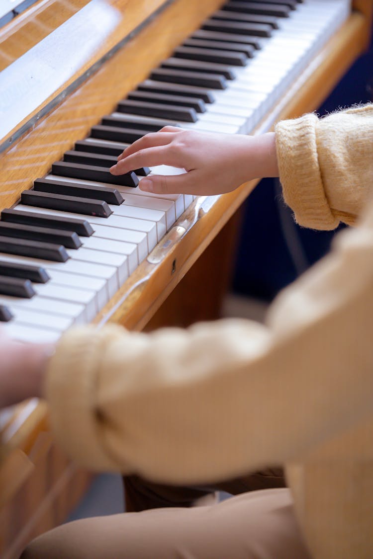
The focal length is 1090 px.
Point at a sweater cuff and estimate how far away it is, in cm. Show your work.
Pixel: (77, 396)
Endpoints: (74, 329), (81, 464)
Apparent size = sqrt((81 - 74)^2 + (464 - 329)^2) = 135 px
Real size ≈ 9.7 cm
Depth = focal length * real size / apparent size = 1090 * 9.7 / 135 = 78.3 cm
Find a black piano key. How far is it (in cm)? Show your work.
Pixel: (65, 204)
Endpoints: (21, 196), (111, 210)
Apparent size = sqrt((111 - 21)^2 + (210 - 196)^2) = 91 px
Real size ≈ 8.9 cm
Depth = focal length * real size / apparent size = 1090 * 8.9 / 91 = 106.6 cm
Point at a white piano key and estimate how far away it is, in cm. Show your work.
Pixel: (106, 222)
Endpoints: (15, 206), (156, 232)
Apparent size = sqrt((156 - 15)^2 + (232 - 206)^2) = 143 px
Real size ≈ 13.7 cm
Depth = focal length * real size / apparent size = 1090 * 13.7 / 143 = 104.4 cm
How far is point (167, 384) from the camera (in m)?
0.759
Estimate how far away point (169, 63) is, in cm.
133.1
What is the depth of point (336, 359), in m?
0.743
